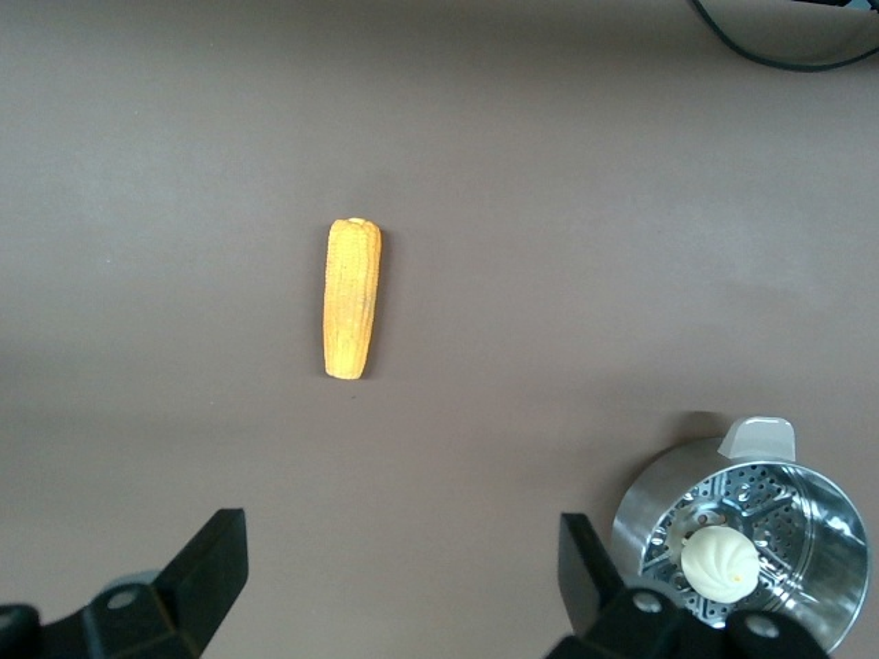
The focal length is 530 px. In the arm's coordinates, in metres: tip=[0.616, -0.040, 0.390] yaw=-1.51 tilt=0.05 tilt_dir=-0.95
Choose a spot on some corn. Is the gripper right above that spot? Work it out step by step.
Corn: pixel (355, 239)
Where the gripper would land: (412, 356)
Gap right in the image ≈ -0.050 m
Gap up in the image ≈ 0.116 m
Image right, in the arm's axes = (cos(yaw), sin(yaw)) = (cos(-1.51), sin(-1.51)) = (0.061, -0.998)
Image up, in the arm's axes = (-sin(yaw), cos(yaw)) = (0.998, 0.061)
Move = gap right × image right + gap up × image up = -0.050 × (0.061, -0.998) + 0.116 × (0.998, 0.061) = (0.113, 0.057) m
Goal = tip + move = (0.616, -0.040) + (0.113, 0.057) = (0.729, 0.017) m
Length of the move = √(0.113² + 0.057²) = 0.127 m
Lined up (within 0.02 m)? 0.127 ≥ 0.02, so no
